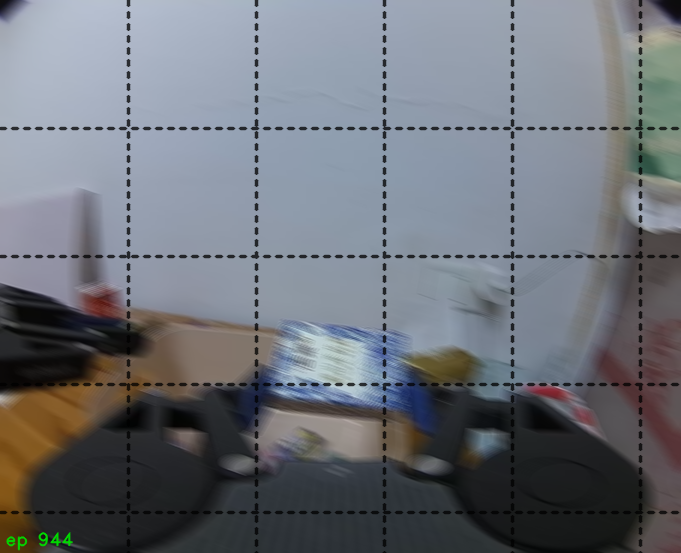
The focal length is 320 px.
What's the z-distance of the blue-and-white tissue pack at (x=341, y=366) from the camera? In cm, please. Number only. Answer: 12.7
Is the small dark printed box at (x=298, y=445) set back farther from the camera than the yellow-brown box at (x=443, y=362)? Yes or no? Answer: No
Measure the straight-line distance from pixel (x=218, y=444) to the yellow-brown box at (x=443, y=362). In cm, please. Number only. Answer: 42.6
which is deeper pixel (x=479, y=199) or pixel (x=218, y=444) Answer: pixel (x=479, y=199)
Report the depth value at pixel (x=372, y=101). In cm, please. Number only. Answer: 46.4
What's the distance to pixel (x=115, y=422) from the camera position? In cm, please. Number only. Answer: 6.4
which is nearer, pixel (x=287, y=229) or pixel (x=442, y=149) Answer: pixel (x=442, y=149)
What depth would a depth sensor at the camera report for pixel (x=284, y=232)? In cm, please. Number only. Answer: 56.8
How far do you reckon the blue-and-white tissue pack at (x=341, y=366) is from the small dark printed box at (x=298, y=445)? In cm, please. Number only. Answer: 24.8
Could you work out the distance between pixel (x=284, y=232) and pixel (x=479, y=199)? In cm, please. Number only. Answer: 35.7
